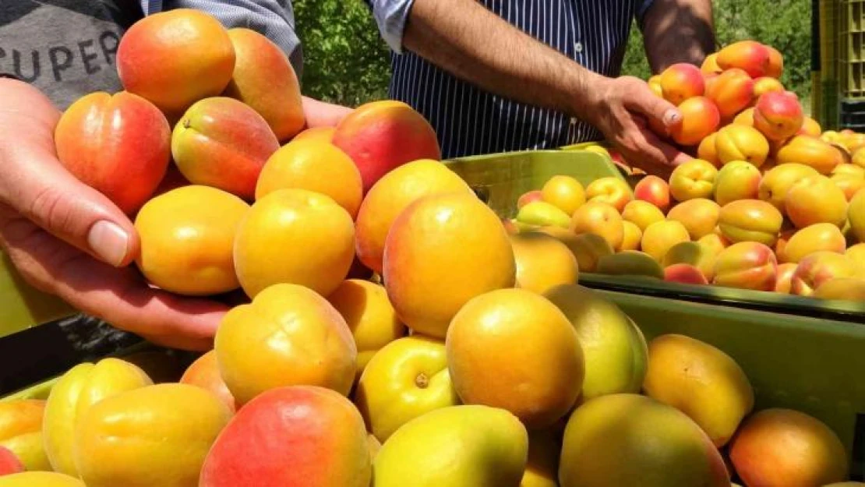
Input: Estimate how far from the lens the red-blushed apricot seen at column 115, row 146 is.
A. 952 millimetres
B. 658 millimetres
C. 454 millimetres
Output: C
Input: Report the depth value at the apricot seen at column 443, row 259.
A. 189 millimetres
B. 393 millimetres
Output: B
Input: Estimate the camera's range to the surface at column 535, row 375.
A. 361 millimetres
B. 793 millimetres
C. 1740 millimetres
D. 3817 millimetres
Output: A
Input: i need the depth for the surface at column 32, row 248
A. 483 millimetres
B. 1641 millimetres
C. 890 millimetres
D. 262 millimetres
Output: A
